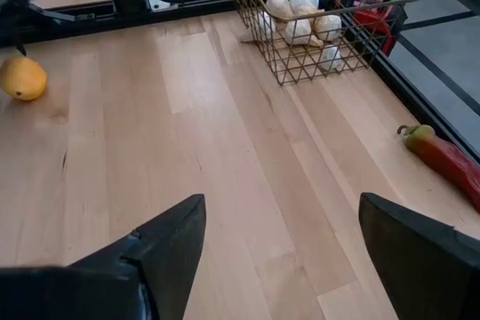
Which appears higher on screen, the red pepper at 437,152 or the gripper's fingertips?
the red pepper at 437,152
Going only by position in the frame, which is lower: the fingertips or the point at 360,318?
the point at 360,318
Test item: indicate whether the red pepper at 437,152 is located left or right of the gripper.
right
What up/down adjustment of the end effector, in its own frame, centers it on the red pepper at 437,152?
5.9 cm down
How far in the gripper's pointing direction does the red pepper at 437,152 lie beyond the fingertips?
23.5 cm
